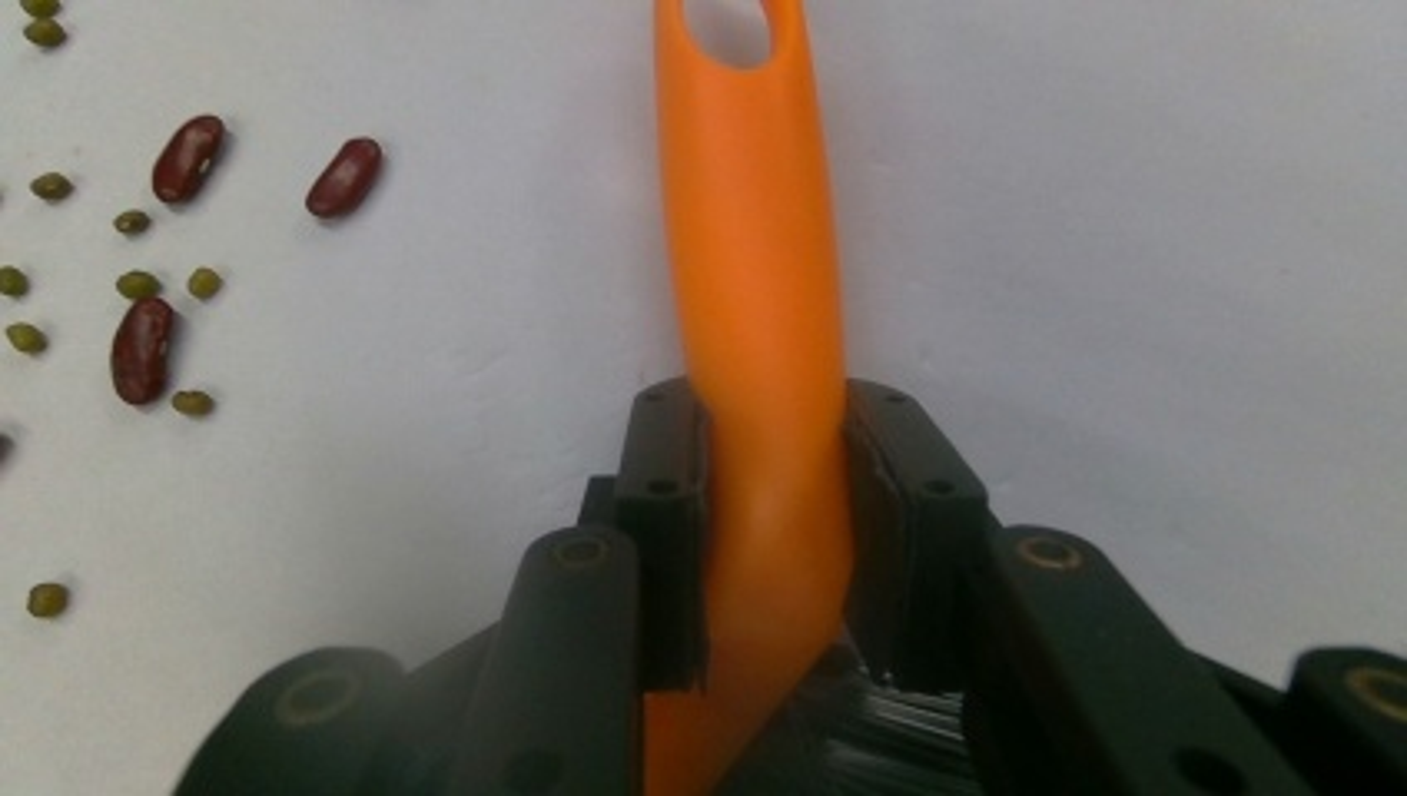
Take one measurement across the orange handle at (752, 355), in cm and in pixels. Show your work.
Actual size ≈ 8.4 cm
Endpoints: (746, 742), (758, 66)
Size in the image = √((758 - 746)² + (742 - 66)²) = 676 px
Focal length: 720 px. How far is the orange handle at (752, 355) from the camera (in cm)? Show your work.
Distance = focal length · actual size / size in the image = 720 · 8.4 / 676 = 8.9 cm
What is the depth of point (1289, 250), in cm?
11.9
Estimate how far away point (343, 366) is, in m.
0.118
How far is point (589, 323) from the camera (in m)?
0.119
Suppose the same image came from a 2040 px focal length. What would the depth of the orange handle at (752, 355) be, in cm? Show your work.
Distance = focal length · actual size / size in the image = 2040 · 8.4 / 676 = 25.3 cm
